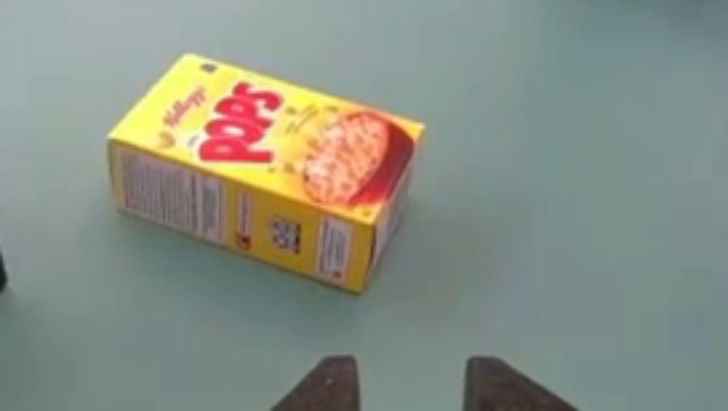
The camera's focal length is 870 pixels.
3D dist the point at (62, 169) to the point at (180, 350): 121 mm.
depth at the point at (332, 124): 382 mm.
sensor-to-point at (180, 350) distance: 338 mm.
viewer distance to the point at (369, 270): 360 mm.
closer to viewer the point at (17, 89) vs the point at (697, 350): The point at (697, 350).
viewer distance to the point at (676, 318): 381 mm.
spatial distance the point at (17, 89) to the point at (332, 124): 177 mm.
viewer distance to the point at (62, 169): 404 mm.
